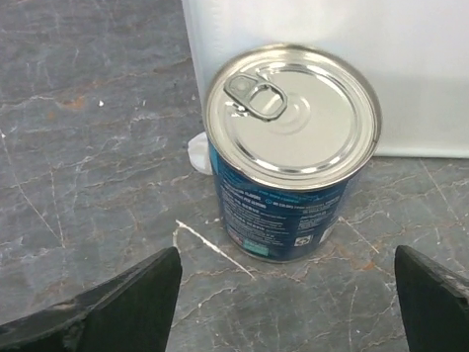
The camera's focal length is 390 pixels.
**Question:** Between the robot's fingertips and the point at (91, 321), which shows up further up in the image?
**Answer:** the robot's fingertips

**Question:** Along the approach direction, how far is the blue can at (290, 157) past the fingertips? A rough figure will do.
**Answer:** 5cm

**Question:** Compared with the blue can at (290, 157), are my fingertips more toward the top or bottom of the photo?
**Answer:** bottom

